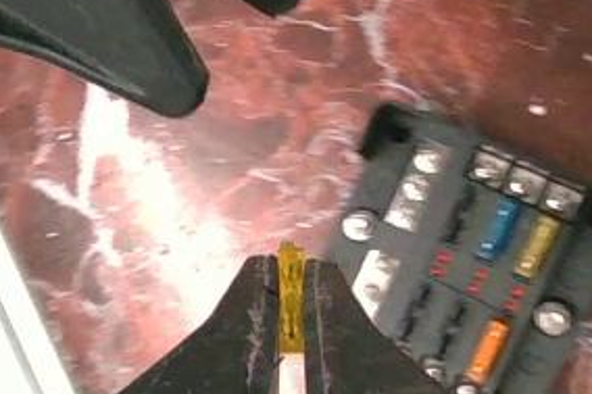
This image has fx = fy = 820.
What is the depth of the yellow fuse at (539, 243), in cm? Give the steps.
True span ≈ 2.0 cm
Edge pixels: (522, 278), (551, 220)
Span in the image = √((551 − 522)² + (278 − 220)²) = 65 px
Distance from the camera = focal length × true span ÷ span in the image = 820 × 2.0 ÷ 65 = 25.2 cm
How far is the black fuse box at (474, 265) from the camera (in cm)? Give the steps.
True span ≈ 8.3 cm
Edge pixels: (347, 206), (583, 316)
Span in the image = √((583 − 347)² + (316 − 206)²) = 260 px
Distance from the camera = focal length × true span ÷ span in the image = 820 × 8.3 ÷ 260 = 26.2 cm
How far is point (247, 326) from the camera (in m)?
0.106
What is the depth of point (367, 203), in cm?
27.8
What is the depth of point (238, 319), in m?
0.108
